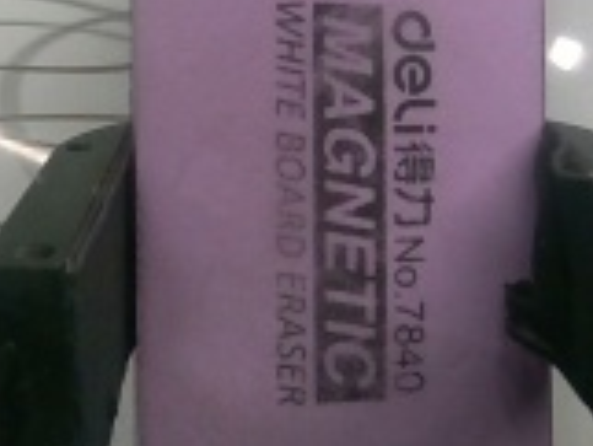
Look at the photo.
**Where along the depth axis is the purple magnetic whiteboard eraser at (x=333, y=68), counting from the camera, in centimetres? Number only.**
8.8

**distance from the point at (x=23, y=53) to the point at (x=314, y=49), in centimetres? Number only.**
6.7

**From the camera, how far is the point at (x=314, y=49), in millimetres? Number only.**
88

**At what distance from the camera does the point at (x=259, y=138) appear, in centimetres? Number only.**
8.9

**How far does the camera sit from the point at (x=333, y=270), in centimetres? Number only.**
9.2

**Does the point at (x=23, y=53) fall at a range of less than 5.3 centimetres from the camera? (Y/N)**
N

